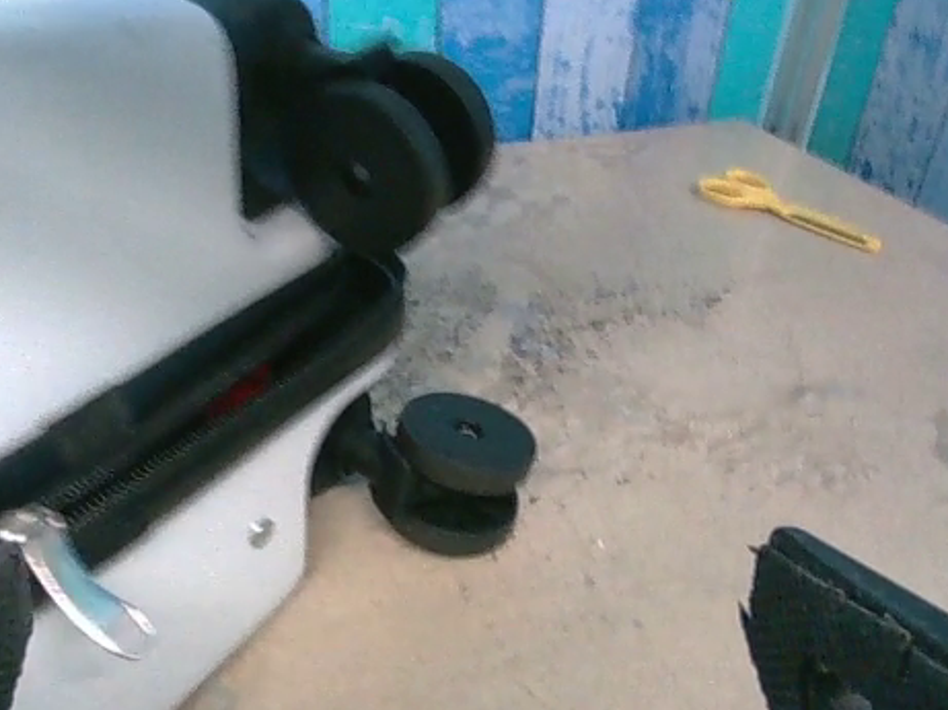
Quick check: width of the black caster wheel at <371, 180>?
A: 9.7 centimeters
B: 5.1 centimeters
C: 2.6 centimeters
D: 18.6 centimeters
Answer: B
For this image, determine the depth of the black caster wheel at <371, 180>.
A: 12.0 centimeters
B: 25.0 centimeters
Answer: B
